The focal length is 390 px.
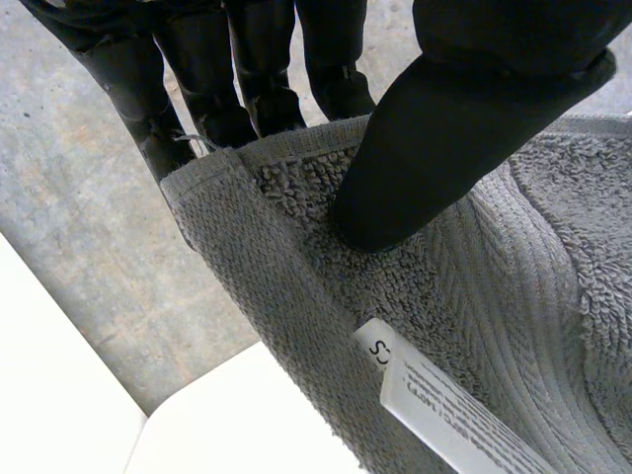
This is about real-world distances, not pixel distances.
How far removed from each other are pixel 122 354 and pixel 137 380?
52mm

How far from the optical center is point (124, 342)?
614 mm

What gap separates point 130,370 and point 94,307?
11.9 cm

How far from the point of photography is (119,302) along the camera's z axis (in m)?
0.603

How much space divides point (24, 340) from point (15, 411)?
96mm

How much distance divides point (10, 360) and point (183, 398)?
24.2 centimetres

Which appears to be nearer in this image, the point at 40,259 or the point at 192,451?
the point at 192,451

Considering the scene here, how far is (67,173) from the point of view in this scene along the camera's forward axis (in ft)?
1.841

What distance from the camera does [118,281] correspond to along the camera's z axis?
0.598 meters

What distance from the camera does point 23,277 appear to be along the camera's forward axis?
0.541 m

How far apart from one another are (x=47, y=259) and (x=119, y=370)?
8.11 inches

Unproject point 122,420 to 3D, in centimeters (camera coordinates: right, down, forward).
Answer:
(-28.5, 26.5, 56.4)

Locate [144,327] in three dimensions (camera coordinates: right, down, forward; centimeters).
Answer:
(-27.5, 13.9, 61.6)

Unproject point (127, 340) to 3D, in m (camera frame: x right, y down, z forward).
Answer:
(-0.302, 0.160, 0.615)

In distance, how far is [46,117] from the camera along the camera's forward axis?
54.4 cm

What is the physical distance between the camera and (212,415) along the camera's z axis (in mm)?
515

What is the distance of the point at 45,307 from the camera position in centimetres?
55.2

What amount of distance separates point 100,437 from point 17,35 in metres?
0.550

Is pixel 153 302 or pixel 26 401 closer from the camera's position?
pixel 26 401

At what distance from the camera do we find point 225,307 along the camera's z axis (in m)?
0.633

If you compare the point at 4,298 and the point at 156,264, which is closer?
the point at 4,298
